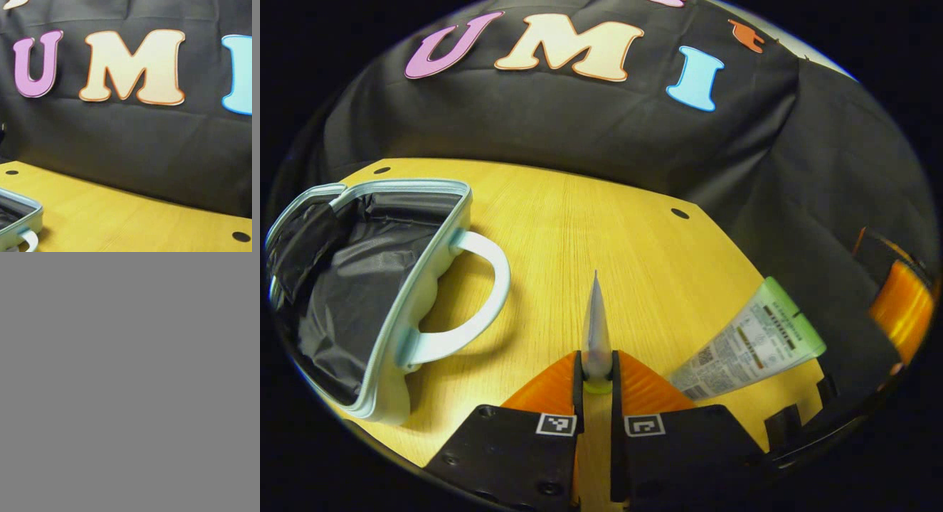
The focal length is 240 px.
range the surface at [145, 207] to the suitcase at pixel [5, 217] = 404mm
measured depth of the suitcase at pixel [5, 217] = 460mm
the surface at [186, 3] distance from lens = 705mm
camera-nearest of the surface at [150, 159] and the surface at [40, 100] = the surface at [150, 159]
depth diff the surface at [111, 44] - the surface at [145, 207] = 122mm
